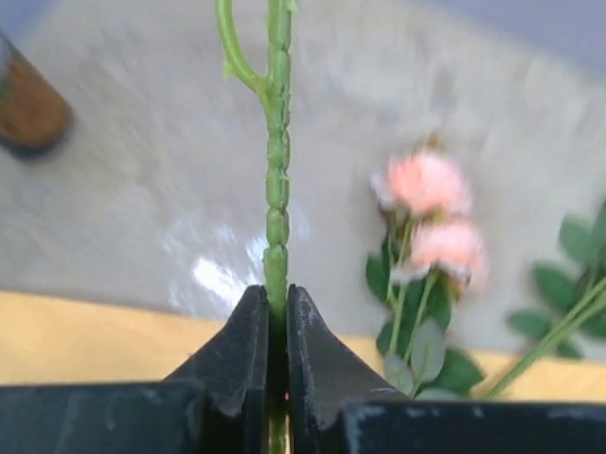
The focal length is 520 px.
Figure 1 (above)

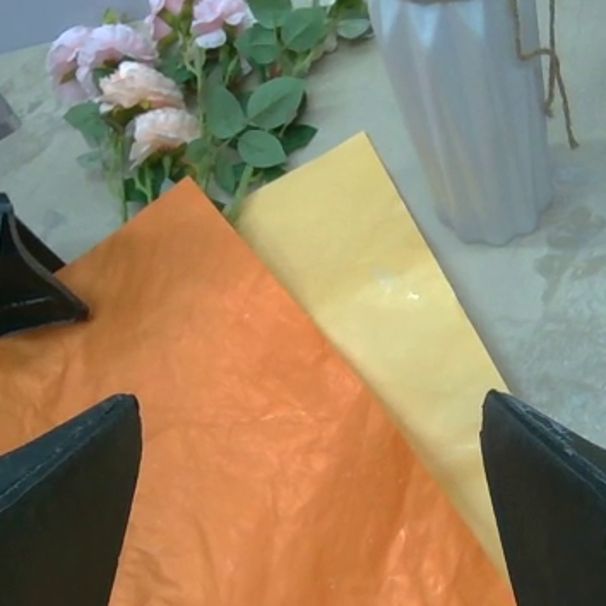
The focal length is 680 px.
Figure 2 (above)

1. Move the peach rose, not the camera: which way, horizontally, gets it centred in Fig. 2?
Right
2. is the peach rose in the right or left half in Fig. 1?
Right
